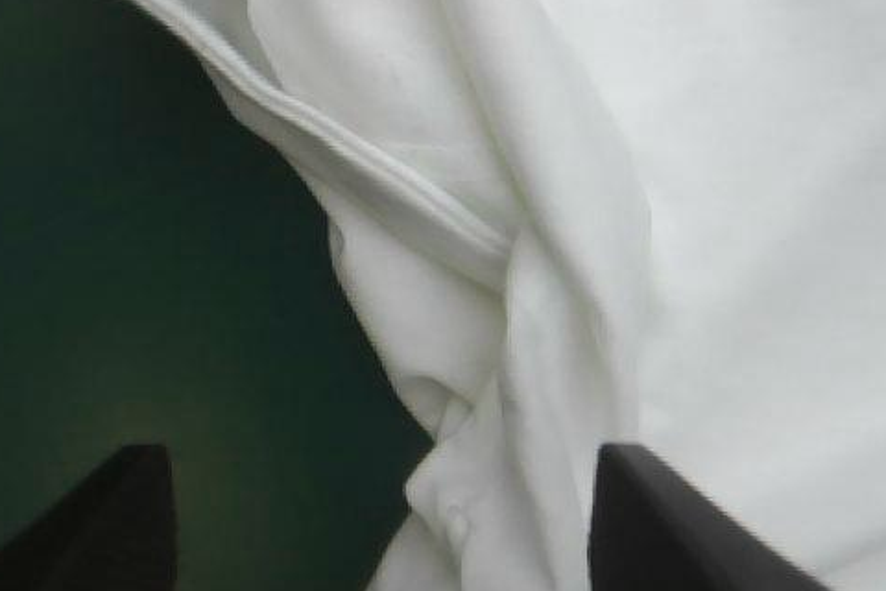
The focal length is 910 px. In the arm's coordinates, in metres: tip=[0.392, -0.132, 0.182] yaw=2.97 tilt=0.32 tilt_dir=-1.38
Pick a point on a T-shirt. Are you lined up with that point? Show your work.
T-shirt: at (720, 148)
Spot straight below the gripper: (431, 384)
Gap right in the picture ≈ 0.063 m
Gap up in the picture ≈ 0.051 m
Picture right, in the arm's axes = (cos(yaw), sin(yaw)) = (cos(2.97), sin(2.97)) = (-0.985, 0.171)
Picture up, in the arm's axes = (-sin(yaw), cos(yaw)) = (-0.171, -0.985)
Move = gap right × picture right + gap up × picture up = 0.063 × (-0.985, 0.171) + 0.051 × (-0.171, -0.985) = (-0.071, -0.039) m
Goal = tip + move = (0.392, -0.132) + (-0.071, -0.039) = (0.321, -0.171) m
Distance to move = √((-0.071)² + (-0.039)²) = 0.081 m
Lined up (within 0.02 m)? 0.081 ≥ 0.02, so no
